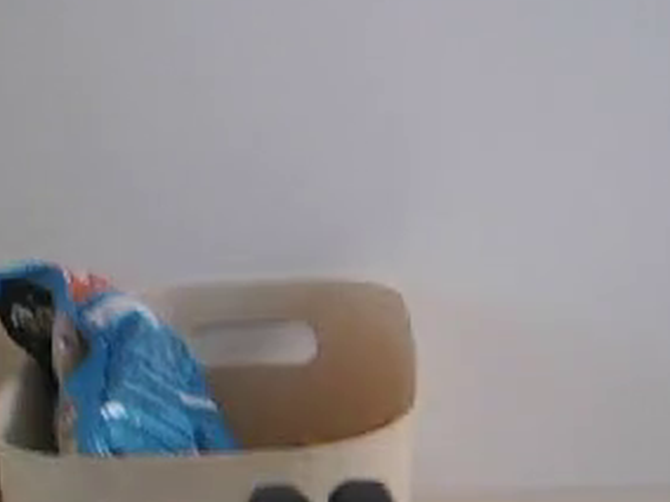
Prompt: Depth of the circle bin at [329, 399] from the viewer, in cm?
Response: Maybe 66.0cm.

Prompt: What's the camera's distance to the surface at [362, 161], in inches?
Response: The camera is 25.5in from the surface at [362, 161].

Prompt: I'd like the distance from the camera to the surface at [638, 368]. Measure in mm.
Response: About 681mm.

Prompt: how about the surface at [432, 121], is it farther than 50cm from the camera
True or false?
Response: true

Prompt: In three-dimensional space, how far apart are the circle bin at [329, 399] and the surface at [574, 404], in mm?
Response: It's about 147mm.

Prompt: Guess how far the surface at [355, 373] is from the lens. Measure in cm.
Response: 64.8cm from the camera.

